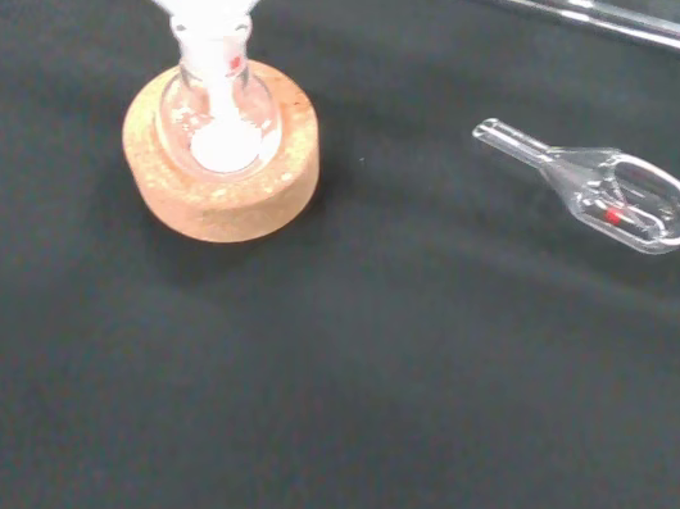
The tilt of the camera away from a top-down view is 28 degrees.
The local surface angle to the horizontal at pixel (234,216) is 88 degrees.
